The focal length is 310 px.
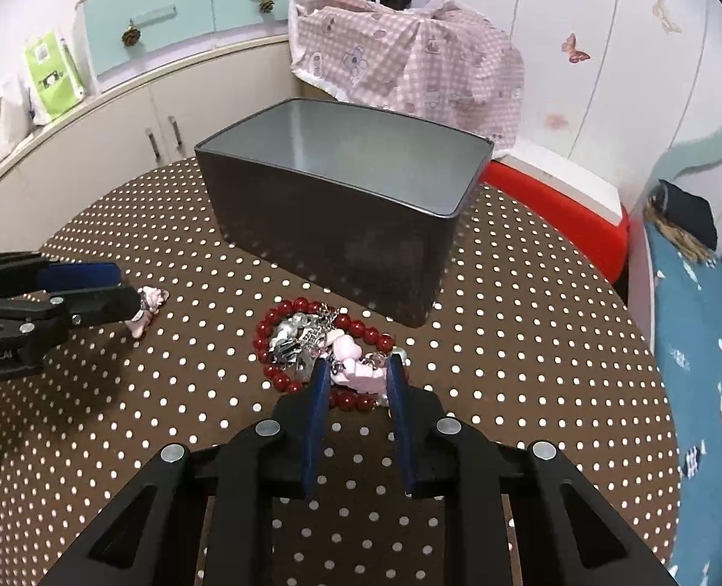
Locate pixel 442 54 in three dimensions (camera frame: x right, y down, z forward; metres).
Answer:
(0.211, -0.606, 0.609)

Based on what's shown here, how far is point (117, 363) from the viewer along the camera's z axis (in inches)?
5.28

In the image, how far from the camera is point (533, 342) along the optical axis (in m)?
0.152

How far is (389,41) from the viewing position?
0.569 metres

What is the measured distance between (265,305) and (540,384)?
0.151 m

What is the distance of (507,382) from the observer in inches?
5.45

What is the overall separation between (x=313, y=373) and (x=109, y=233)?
23.8 cm

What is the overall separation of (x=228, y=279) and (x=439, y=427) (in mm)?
146

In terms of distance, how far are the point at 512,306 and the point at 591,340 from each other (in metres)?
0.059

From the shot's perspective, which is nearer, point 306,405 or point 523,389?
point 306,405

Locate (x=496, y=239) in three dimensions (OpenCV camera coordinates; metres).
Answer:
(0.095, -0.038, 0.203)

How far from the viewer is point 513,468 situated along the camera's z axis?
6.3cm

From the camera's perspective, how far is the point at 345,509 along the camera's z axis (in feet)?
0.337

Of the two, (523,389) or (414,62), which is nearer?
(523,389)

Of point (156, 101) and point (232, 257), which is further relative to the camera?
point (156, 101)

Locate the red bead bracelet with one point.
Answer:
[310,348]

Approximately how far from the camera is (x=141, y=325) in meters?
0.145

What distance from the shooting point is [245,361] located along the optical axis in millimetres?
142
